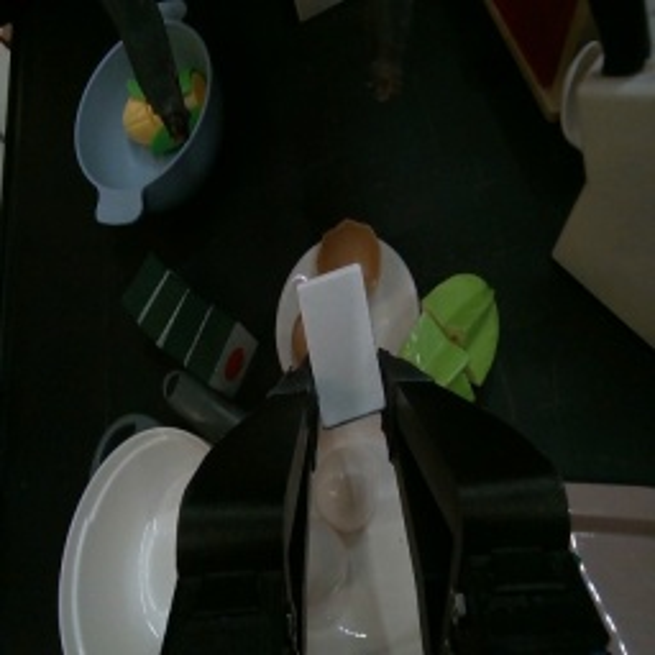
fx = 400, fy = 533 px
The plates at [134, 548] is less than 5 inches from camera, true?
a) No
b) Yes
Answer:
a) No
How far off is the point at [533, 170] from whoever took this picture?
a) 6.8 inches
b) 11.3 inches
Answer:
b) 11.3 inches
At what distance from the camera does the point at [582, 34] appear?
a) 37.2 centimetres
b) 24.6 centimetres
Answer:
b) 24.6 centimetres
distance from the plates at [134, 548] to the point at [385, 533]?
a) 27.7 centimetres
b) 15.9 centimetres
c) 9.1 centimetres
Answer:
b) 15.9 centimetres
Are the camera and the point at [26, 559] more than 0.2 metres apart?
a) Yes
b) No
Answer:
a) Yes
